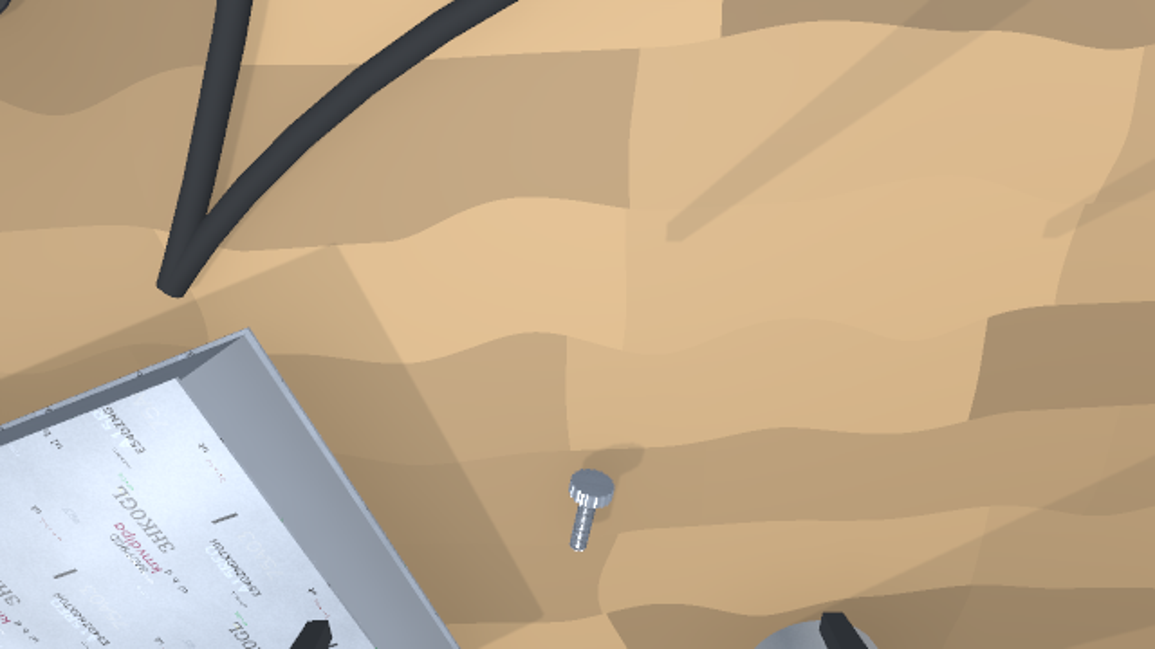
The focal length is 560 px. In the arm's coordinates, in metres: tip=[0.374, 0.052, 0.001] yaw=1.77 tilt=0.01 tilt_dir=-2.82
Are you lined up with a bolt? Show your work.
Bolt: pixel (591, 496)
Going straight down, the gripper lands at: (574, 414)
Offset right in the picture: about 0.004 m
Offset up in the picture: about -0.020 m
Picture right, in the arm's axes = (cos(yaw), sin(yaw)) = (cos(1.77), sin(1.77)) = (-0.198, 0.980)
Picture up, in the arm's axes = (-sin(yaw), cos(yaw)) = (-0.980, -0.198)
Move = offset right * picture right + offset up * picture up = 0.004 * (-0.198, 0.980) + (-0.020) * (-0.980, -0.198) = (0.019, 0.008) m
Target = tip + move = (0.374, 0.052) + (0.019, 0.008) = (0.393, 0.060) m
Length of the move = sqrt(0.019^2 + 0.008^2) = 0.021 m
Lined up (within 0.02 m)? 0.021 >= 0.02, so no
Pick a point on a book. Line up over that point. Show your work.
Book: pixel (194, 520)
Going straight down, the gripper lands at: (574, 414)
Offset right in the picture: about -0.103 m
Offset up in the picture: about -0.011 m
Picture right, in the arm's axes = (cos(yaw), sin(yaw)) = (cos(1.77), sin(1.77)) = (-0.198, 0.980)
Picture up, in the arm's axes = (-sin(yaw), cos(yaw)) = (-0.980, -0.198)
Move = offset right * picture right + offset up * picture up = -0.103 * (-0.198, 0.980) + (-0.011) * (-0.980, -0.198) = (0.031, -0.099) m
Target = tip + move = (0.374, 0.052) + (0.031, -0.099) = (0.405, -0.047) m
Length of the move = sqrt(0.031^2 + (-0.099)^2) = 0.104 m
Lined up to begin with (within 0.02 m)? 0.104 >= 0.02, so no
